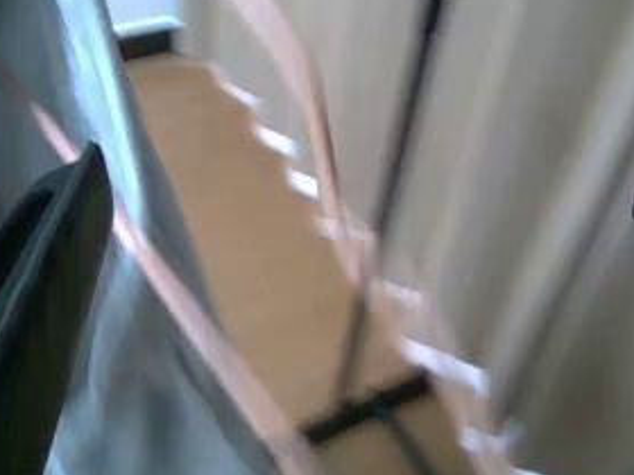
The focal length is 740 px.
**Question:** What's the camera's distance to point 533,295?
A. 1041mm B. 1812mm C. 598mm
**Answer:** A

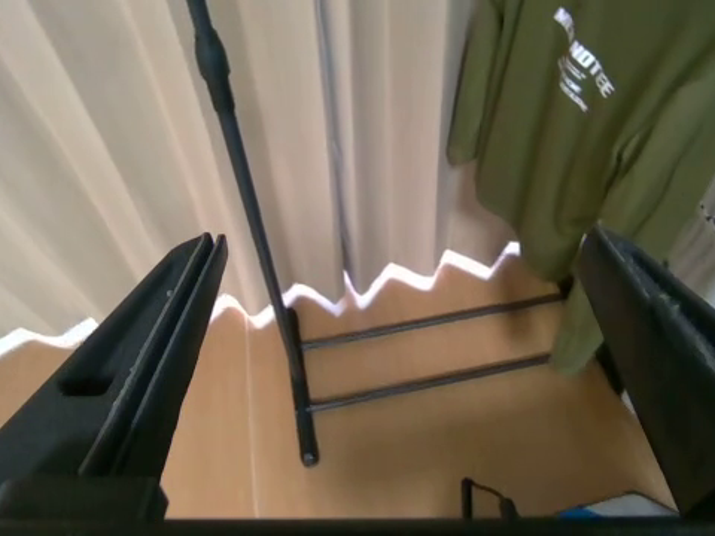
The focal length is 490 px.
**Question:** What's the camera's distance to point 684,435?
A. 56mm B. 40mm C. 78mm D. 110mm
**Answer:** D

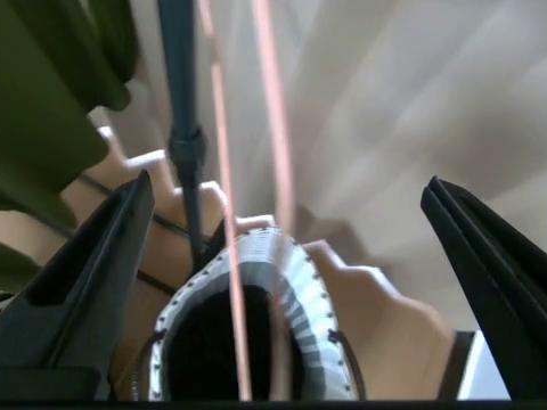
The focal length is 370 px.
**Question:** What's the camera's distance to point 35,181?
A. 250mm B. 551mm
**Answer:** B

